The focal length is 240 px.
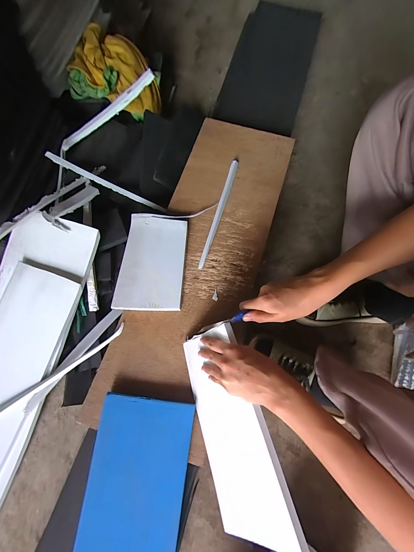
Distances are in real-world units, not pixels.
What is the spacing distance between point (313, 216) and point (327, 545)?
0.67 metres

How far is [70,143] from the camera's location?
55.0cm

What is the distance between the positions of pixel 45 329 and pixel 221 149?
53.8cm

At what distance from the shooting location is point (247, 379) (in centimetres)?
31.2

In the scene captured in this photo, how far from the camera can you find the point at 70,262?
0.47 meters

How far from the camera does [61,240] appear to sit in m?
0.46

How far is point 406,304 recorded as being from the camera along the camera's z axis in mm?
461

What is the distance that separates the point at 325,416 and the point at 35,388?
0.48 m

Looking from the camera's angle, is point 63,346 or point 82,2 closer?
point 63,346

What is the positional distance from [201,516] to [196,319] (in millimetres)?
364

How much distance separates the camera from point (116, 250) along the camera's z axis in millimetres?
512

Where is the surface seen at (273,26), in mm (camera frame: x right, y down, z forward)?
(208, -784, 761)

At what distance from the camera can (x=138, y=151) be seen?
0.57 meters

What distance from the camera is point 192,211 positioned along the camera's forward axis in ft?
1.74

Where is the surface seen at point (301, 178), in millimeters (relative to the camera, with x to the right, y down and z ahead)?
(258, -266, 664)

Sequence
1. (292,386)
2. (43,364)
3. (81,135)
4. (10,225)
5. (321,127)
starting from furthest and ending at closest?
(321,127) → (81,135) → (43,364) → (10,225) → (292,386)

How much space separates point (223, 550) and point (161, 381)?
31.7 centimetres

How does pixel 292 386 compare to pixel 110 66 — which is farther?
pixel 110 66

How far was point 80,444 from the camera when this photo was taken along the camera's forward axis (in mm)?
468

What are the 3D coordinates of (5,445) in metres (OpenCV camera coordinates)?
(-0.365, 0.307, 0.439)

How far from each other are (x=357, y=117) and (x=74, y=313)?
100.4cm

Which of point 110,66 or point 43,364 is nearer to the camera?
point 43,364

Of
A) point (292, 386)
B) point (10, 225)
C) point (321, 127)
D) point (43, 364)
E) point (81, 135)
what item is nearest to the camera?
point (292, 386)
